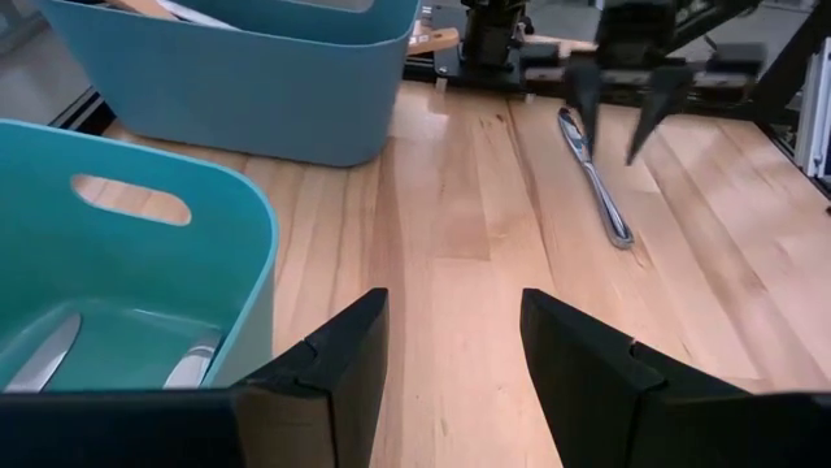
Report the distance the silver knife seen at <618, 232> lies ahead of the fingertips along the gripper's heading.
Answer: 23.9 cm.
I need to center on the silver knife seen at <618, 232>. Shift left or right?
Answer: Right.
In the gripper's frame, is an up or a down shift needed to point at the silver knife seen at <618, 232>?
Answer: Down.
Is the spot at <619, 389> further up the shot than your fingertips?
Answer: No.
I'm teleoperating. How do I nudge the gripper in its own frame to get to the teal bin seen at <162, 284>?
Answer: Left by 15.5 cm, down by 4.9 cm, forward by 11.6 cm.
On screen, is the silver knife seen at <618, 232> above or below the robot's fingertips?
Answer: Above.
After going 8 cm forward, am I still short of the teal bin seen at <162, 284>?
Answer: Yes.
